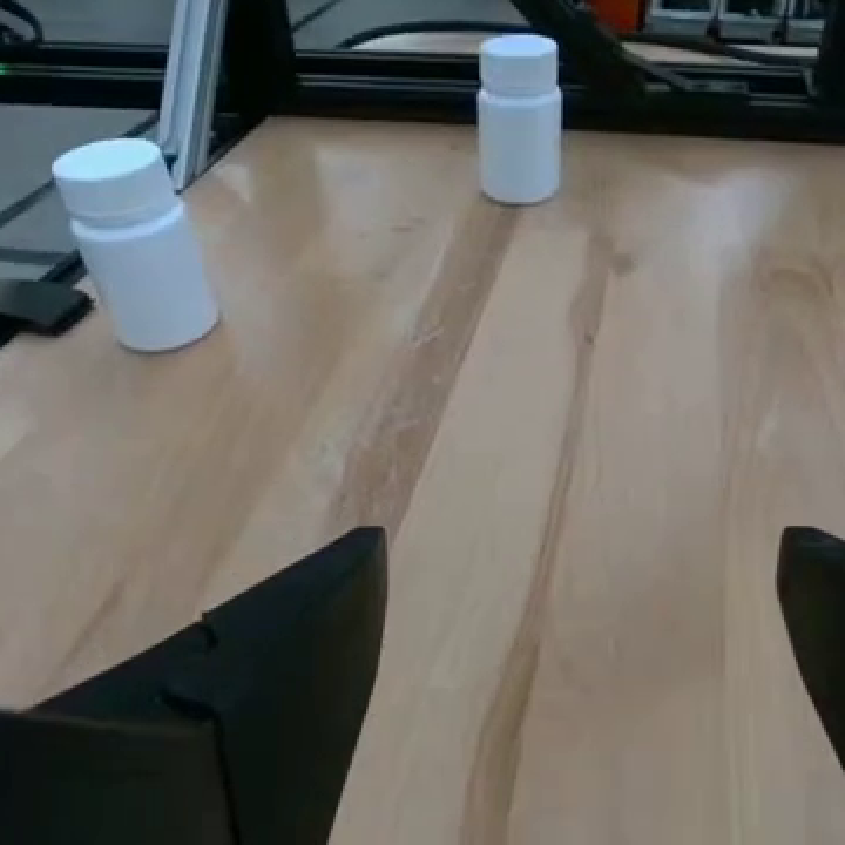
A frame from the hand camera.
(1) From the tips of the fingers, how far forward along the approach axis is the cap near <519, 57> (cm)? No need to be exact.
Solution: 28 cm
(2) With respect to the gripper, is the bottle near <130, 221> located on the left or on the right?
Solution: left
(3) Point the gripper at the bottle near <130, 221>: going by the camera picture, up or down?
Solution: up
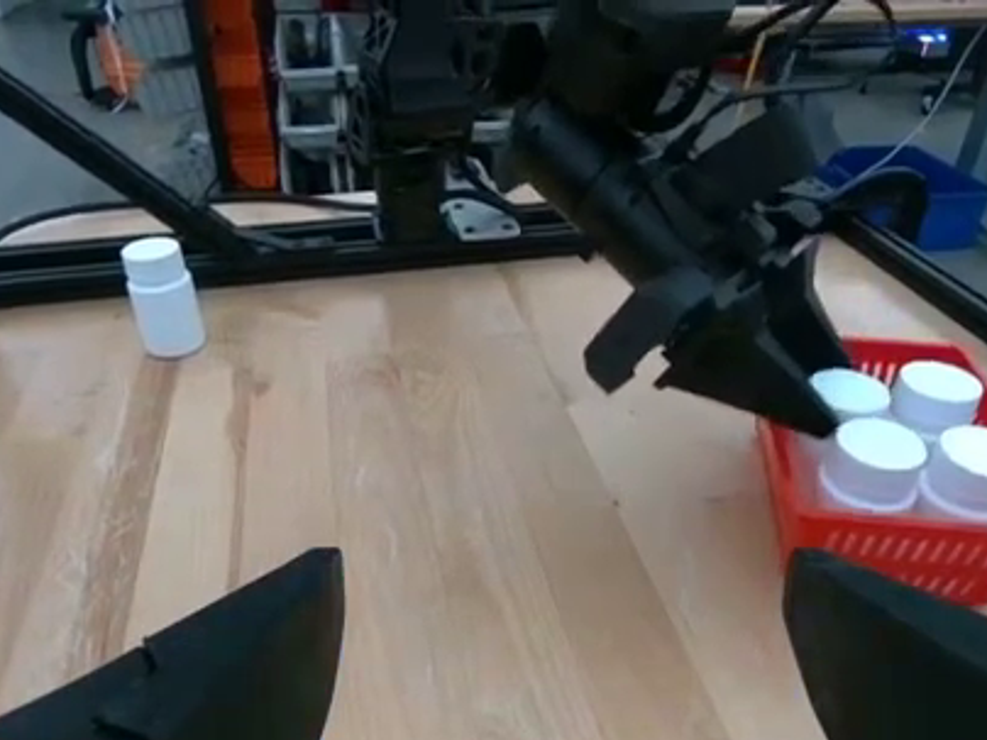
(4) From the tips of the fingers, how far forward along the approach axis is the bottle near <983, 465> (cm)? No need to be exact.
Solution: 20 cm
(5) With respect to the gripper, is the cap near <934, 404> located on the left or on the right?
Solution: right
